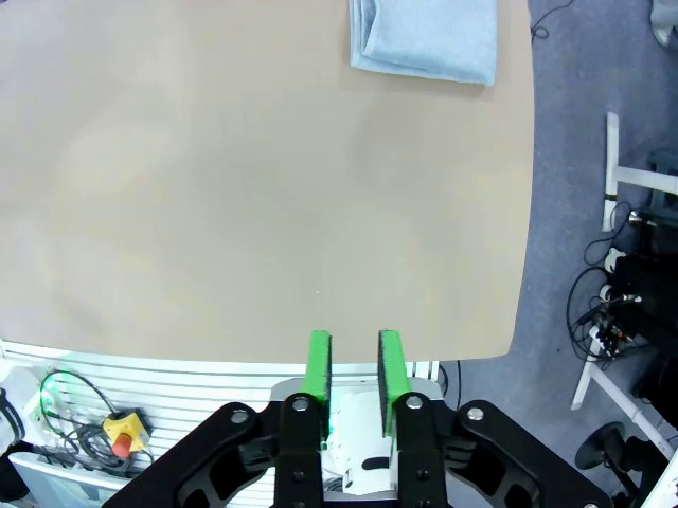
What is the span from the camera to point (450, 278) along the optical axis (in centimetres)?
47.7

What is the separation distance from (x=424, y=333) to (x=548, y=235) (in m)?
1.156

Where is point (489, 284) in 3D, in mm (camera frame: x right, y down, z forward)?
(197, 30, 480)

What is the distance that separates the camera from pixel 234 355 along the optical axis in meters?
0.502

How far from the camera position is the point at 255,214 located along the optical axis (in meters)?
0.451

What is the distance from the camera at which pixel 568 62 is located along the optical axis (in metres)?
1.188

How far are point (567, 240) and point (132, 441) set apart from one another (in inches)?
63.30

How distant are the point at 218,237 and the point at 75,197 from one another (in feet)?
0.734

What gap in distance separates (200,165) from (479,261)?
1.204 feet

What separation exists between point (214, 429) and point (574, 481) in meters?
0.092

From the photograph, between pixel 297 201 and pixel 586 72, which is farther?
pixel 586 72

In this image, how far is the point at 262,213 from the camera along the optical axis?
45.1cm

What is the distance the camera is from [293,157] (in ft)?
1.423

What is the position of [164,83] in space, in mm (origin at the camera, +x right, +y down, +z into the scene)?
(-215, -219, 403)

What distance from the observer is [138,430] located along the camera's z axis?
0.656 m

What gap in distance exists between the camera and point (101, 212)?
1.459 feet

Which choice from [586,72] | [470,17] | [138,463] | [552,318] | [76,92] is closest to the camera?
[470,17]

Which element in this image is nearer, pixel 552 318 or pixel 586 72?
pixel 586 72

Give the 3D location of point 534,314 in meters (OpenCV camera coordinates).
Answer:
(0.820, 0.225, 1.474)

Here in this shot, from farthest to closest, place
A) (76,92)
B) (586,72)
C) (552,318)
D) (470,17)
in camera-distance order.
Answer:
(552,318) > (586,72) > (76,92) > (470,17)

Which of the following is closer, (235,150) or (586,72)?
(235,150)

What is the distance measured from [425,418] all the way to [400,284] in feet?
1.264

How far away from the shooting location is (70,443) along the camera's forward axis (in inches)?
25.95
